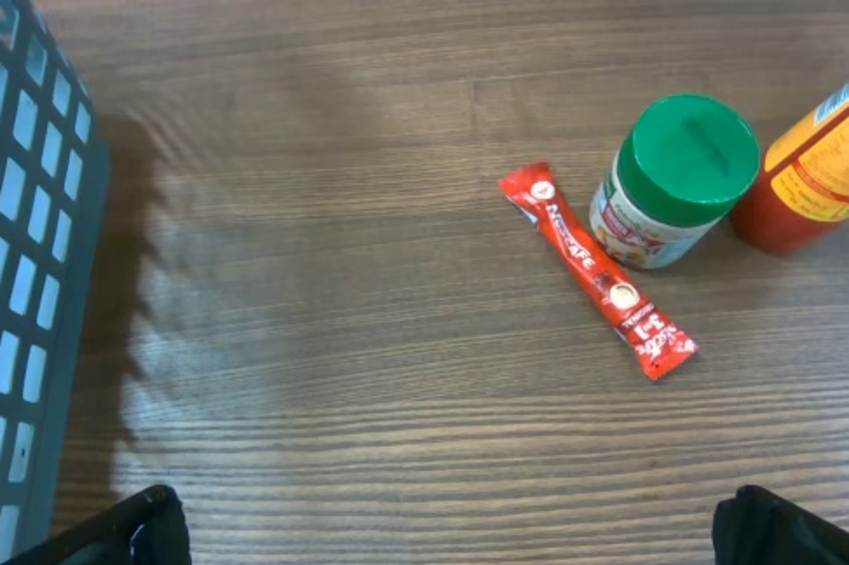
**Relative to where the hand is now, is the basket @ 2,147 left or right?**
Left.

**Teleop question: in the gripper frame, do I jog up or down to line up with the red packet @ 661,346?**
Down.

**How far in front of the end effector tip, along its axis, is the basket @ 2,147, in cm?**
17.7 cm.

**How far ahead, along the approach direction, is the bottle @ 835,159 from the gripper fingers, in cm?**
21.5 cm.

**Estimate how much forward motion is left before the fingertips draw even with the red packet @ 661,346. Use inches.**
8.4 in.

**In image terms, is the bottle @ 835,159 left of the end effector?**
No.

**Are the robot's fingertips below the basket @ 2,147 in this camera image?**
Yes.

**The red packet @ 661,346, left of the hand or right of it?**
Right.

